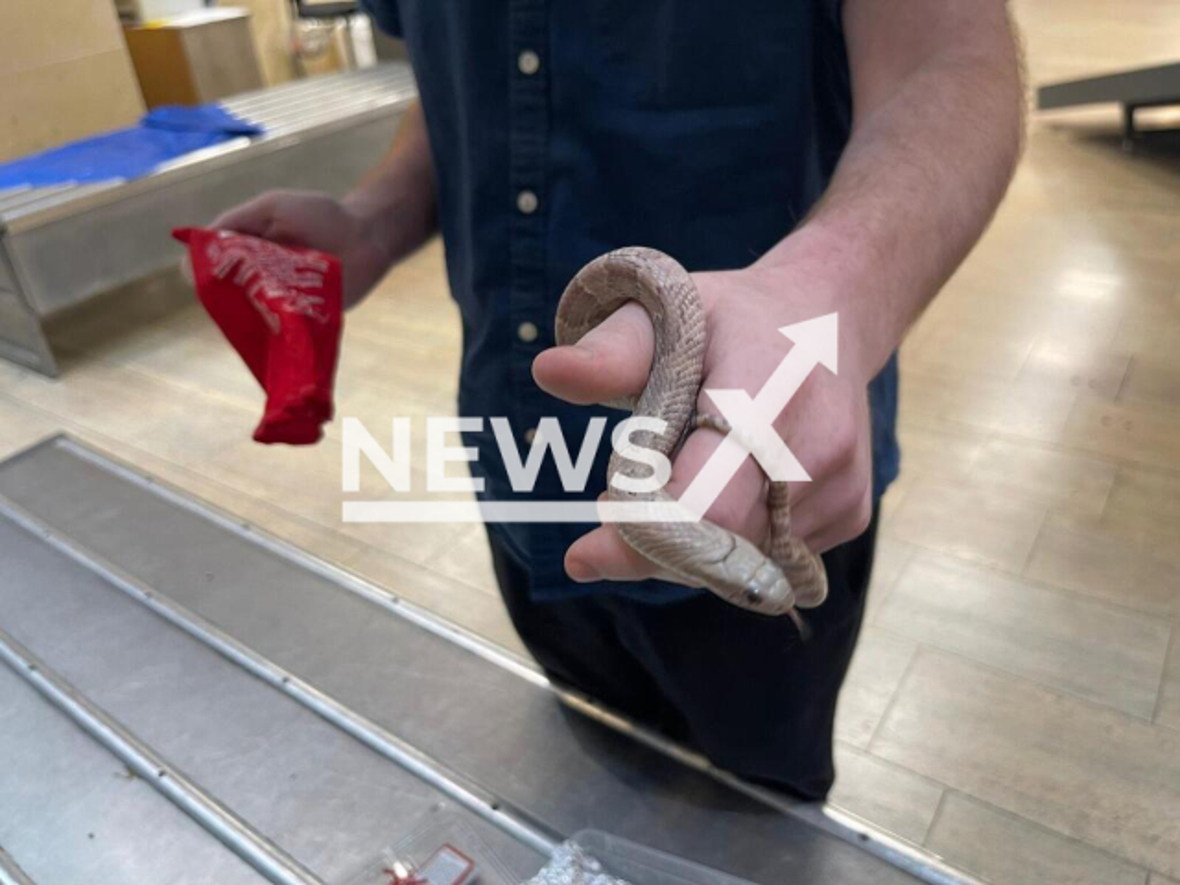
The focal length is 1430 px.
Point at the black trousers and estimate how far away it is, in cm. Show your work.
Position in the image: (710, 666)
Edges: (519, 629), (836, 692)
Span in the image = √((836 - 519)² + (692 - 629)²) = 323 px
True span ≈ 35.0 cm
Depth = focal length · true span / span in the image = 1430 · 35.0 / 323 = 155.0 cm
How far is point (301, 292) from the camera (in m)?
1.581
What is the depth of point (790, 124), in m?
1.236
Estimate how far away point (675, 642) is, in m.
1.510
